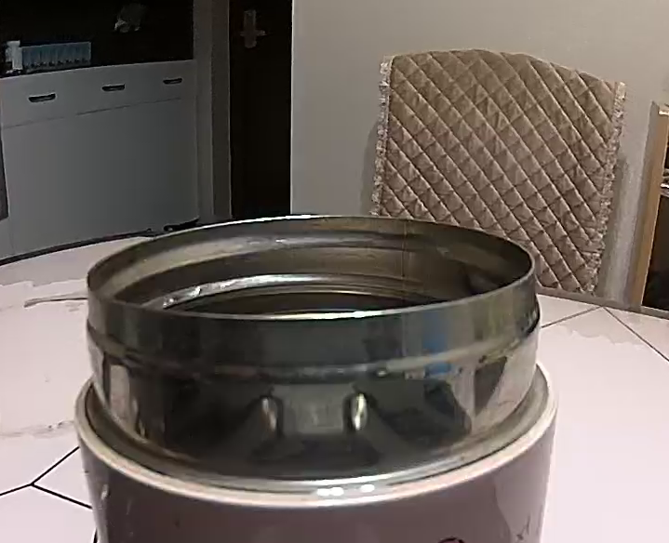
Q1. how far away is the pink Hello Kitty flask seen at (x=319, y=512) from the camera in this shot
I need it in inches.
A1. about 2.8 inches

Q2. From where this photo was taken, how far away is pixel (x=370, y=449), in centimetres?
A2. about 7.5 centimetres

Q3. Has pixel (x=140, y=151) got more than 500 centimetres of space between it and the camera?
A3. no

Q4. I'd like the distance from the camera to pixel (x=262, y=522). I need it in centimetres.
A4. about 7.3 centimetres

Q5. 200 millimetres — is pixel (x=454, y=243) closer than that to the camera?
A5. yes

